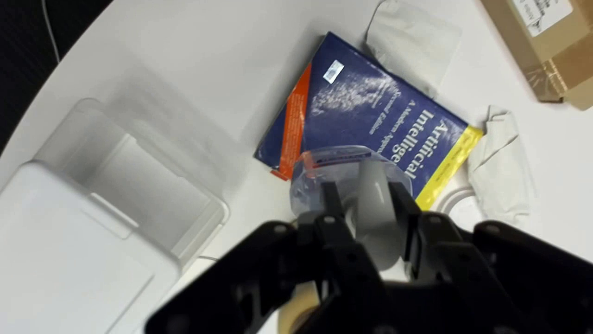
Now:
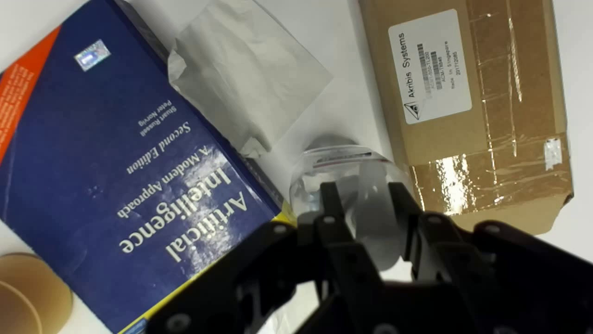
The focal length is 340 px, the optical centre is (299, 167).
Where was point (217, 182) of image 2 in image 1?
[424, 119]
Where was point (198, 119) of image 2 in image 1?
[404, 85]
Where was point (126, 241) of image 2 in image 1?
hidden
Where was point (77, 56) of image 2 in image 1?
[324, 75]
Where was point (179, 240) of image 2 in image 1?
[411, 165]
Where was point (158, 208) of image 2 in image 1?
[394, 149]
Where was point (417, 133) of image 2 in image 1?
[541, 40]
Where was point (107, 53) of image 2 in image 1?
[341, 66]
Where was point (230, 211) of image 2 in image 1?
[437, 135]
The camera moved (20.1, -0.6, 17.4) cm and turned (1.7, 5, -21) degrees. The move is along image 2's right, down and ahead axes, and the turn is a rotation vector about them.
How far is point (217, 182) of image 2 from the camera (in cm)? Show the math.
In image 1: (424, 119)
Lens distortion: small
With the camera's turn undone = (424, 119) rotated by (-1.7, -5, 21) degrees = (398, 171)
Disparity in x = 398 - 217 = 181 px
Pixels from centre = 398 - 299 = 99 px
Depth = (focal length * move right - pixels from centre * move ahead) / disparity = (340 * 20.1 - 99 * 17.4) / 181 = (6834 - 1722.6) / 181 = 5111.4 / 181 = 28.2 cm
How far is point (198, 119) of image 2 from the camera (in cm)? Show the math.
In image 1: (404, 85)
Lens distortion: small
With the camera's turn undone = (404, 85) rotated by (-1.7, -5, 21) degrees = (392, 134)
Disparity in x = 392 - 198 = 194 px
Pixels from centre = 392 - 299 = 93 px
Depth = (focal length * move right - pixels from centre * move ahead) / disparity = (340 * 20.1 - 93 * 17.4) / 194 = (6834 - 1618.2) / 194 = 5215.8 / 194 = 26.9 cm
